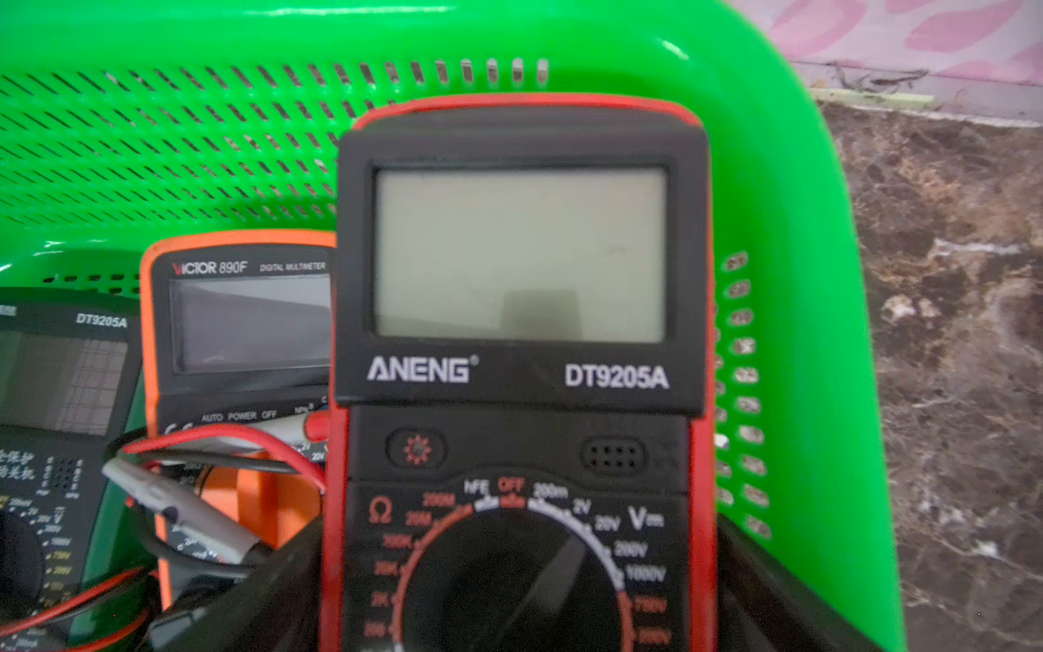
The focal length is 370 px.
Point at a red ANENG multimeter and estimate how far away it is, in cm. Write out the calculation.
Pixel: (545, 345)
Opposite edges: (333, 372), (712, 372)
Span in pixels = 712 - 333 = 379 px
Actual span ≈ 7.4 cm
Distance from the camera = focal length × actual span / span in pixels = 370 × 7.4 / 379 = 7.2 cm
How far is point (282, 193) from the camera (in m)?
0.153
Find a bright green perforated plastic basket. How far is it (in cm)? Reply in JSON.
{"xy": [175, 114], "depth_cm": 11.6}
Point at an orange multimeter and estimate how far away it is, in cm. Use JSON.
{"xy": [237, 320], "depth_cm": 13.1}
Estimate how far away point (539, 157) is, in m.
0.074
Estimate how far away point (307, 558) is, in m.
0.073
